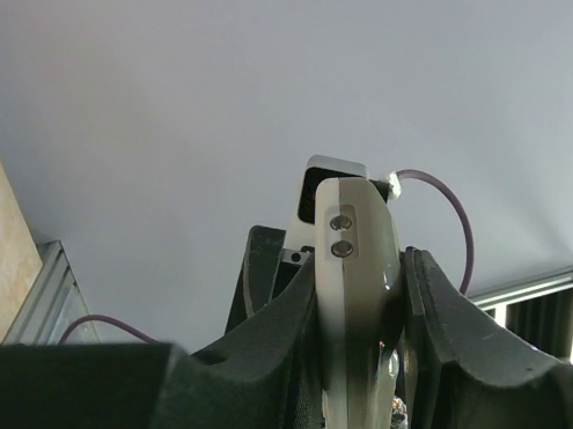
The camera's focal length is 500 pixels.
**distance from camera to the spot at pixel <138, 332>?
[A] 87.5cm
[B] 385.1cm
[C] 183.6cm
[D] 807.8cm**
A

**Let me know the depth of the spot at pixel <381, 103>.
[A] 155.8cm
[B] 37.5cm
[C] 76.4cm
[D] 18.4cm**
C

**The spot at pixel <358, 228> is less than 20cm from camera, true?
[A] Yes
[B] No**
A

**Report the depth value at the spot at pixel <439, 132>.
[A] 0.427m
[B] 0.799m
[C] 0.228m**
B

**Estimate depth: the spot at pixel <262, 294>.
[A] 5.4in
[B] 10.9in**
B

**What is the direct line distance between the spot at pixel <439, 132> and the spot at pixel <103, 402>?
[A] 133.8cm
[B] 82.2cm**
B

